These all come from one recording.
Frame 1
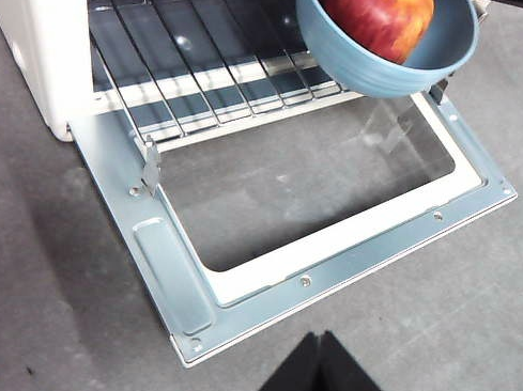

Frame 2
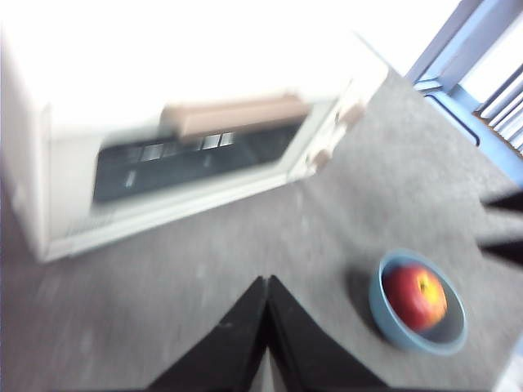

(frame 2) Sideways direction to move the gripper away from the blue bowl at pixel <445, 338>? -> left
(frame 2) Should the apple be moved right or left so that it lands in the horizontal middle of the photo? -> left
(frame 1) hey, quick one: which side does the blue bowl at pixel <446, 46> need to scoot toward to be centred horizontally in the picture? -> left
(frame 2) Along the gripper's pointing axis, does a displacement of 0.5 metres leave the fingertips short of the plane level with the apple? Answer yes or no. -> no
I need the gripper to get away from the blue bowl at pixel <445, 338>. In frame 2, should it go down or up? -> up
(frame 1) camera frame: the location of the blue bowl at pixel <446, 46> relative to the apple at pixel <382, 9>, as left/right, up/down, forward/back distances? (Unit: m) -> right by 0.049 metres, down by 0.008 metres and forward by 0.040 metres
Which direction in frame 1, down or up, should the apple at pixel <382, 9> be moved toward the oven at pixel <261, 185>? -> down
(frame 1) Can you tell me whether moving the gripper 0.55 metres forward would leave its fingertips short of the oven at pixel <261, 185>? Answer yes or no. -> no
